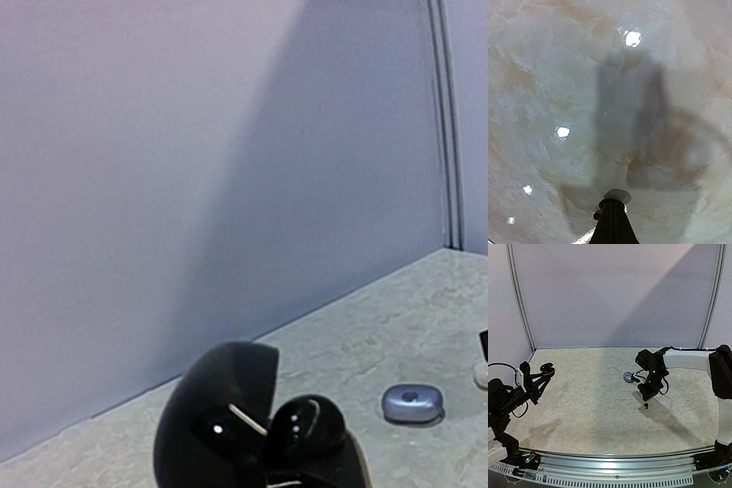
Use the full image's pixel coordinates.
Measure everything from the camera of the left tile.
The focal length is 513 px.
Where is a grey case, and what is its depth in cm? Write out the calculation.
Location: (414, 404)
Edges: (381, 405), (443, 405)
Size in the image = 443 - 381 = 62 px
Real size: about 6.3 cm
Depth = focal length * real size / size in the image = 513 * 6.3 / 62 = 52.1 cm
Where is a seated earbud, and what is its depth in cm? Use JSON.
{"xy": [305, 424], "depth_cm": 8.4}
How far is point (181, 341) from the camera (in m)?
0.68
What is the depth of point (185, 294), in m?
0.67
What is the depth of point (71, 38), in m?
0.49
